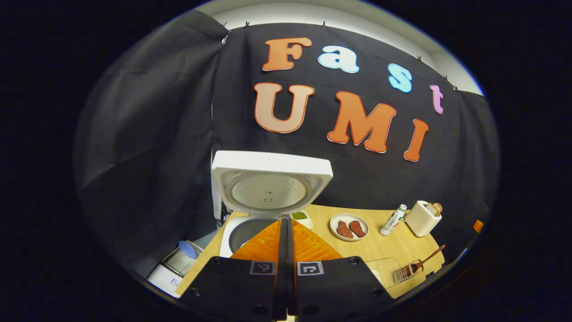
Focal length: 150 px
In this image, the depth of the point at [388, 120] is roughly 614 mm.
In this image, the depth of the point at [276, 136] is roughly 781 mm.
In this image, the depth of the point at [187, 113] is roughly 581 mm.
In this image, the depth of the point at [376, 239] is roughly 464 mm.
